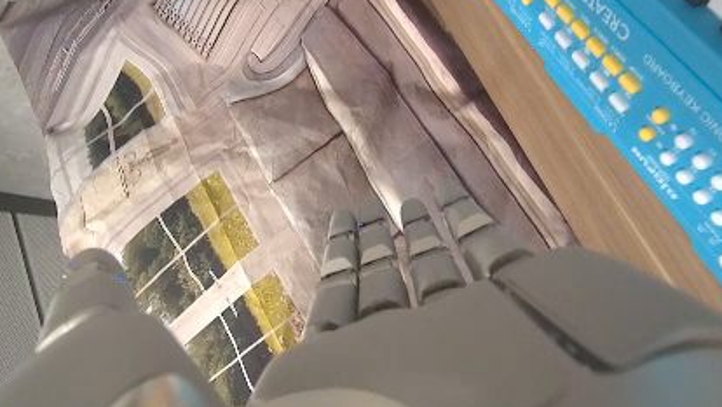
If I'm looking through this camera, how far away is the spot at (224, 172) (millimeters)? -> 655 millimeters.
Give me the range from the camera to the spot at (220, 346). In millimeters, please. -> 616 millimeters.
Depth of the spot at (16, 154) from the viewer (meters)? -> 1.286 meters.
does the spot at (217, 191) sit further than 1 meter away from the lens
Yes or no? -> No.
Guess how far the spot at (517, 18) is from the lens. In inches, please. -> 11.0 inches.
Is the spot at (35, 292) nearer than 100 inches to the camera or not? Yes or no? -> Yes.
